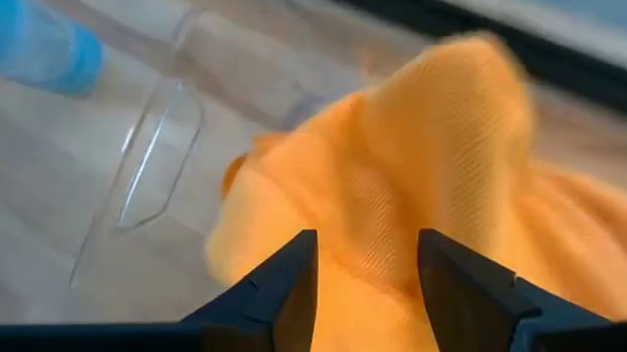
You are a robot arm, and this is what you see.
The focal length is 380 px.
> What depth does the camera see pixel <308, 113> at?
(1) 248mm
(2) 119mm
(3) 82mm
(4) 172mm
(1) 248mm
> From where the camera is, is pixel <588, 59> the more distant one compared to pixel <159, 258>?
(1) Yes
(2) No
(2) No
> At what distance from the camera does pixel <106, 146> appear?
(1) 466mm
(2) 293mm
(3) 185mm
(2) 293mm
